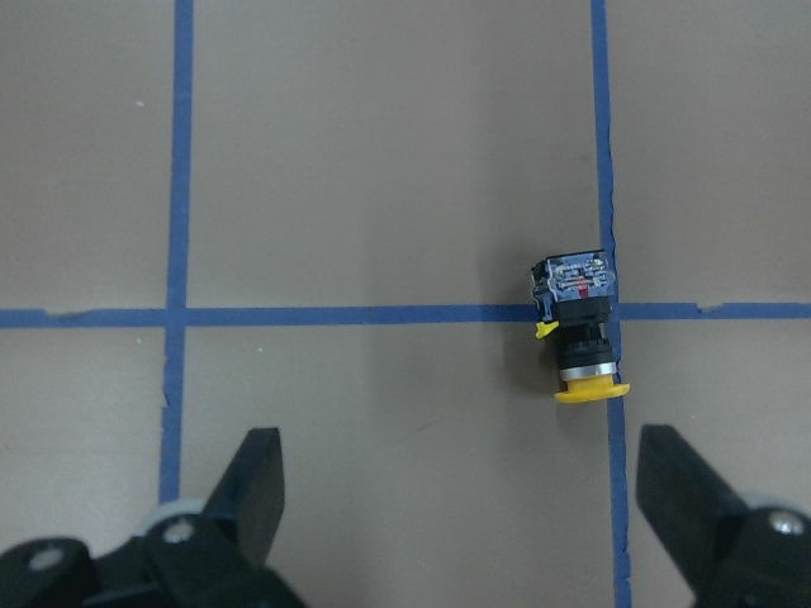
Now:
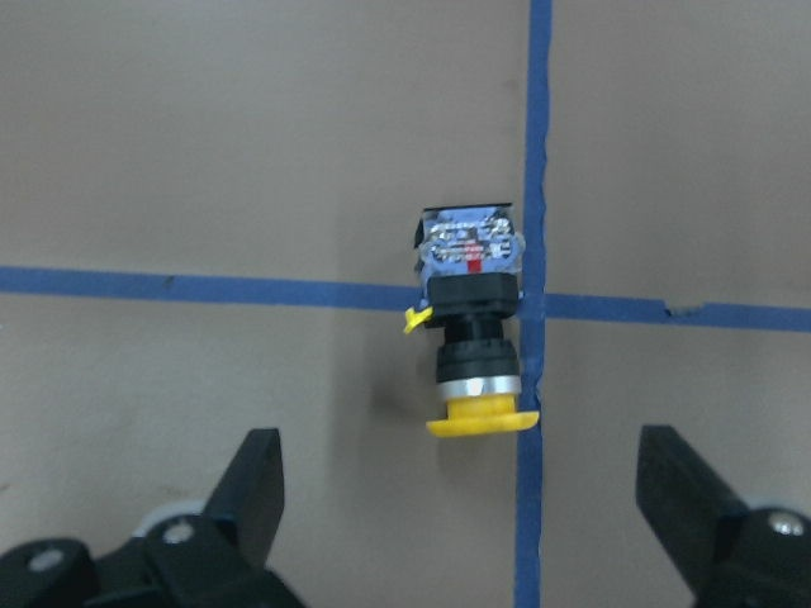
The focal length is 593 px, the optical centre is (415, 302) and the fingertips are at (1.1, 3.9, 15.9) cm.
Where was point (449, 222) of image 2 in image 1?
[564, 264]
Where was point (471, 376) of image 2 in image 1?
[586, 364]
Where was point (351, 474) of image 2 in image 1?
[499, 431]
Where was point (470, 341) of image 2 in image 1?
[584, 341]
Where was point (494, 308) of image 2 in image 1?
[598, 319]
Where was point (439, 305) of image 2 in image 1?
[562, 320]
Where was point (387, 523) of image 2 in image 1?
[524, 461]
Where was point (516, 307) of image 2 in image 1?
[609, 316]
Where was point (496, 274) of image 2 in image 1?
[598, 297]
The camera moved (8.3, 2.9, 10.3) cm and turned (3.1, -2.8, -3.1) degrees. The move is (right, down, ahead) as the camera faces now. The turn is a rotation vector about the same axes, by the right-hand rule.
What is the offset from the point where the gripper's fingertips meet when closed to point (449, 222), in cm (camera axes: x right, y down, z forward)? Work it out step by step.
In image 1: (564, 264)
Lens distortion: small
Corrected for the turn = (564, 264) rotated by (-3.1, 2.8, 3.1) degrees = (596, 305)
Disparity in x = 596 - 449 = 147 px
Pixels from centre = 596 - 415 = 181 px
Depth = (focal length * move right - pixels from centre * move ahead) / disparity = (593 * 8.3 - 181 * 10.3) / 147 = (4921.9 - 1864.3) / 147 = 3057.6 / 147 = 20.8 cm
Right of the camera = (x - centre x) * depth / focal length = (449 - 415) * 20.8 / 593 = 1.2 cm
Down from the camera = (y - centre y) * depth / focal length = (222 - 302) * 20.8 / 593 = -2.8 cm
Offset = (right, down, depth) - fingertips = (1.2, -2.8, 20.8) - (1.1, 3.9, 15.9) = (0.1, -6.7, 4.9) cm
Would the fingertips close on that exact spot? no
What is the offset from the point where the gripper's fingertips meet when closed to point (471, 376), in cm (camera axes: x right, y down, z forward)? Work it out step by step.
In image 1: (586, 364)
Lens distortion: small
Corrected for the turn = (586, 364) rotated by (-3.1, 2.8, 3.1) degrees = (615, 408)
Disparity in x = 615 - 471 = 144 px
Pixels from centre = 615 - 415 = 200 px
Depth = (focal length * move right - pixels from centre * move ahead) / disparity = (593 * 8.3 - 200 * 10.3) / 144 = (4921.9 - 2060) / 144 = 2861.9 / 144 = 19.9 cm
Right of the camera = (x - centre x) * depth / focal length = (471 - 415) * 19.9 / 593 = 1.9 cm
Down from the camera = (y - centre y) * depth / focal length = (376 - 302) * 19.9 / 593 = 2.5 cm
Offset = (right, down, depth) - fingertips = (1.9, 2.5, 19.9) - (1.1, 3.9, 15.9) = (0.8, -1.4, 4.0) cm
Would the fingertips close on that exact spot? no
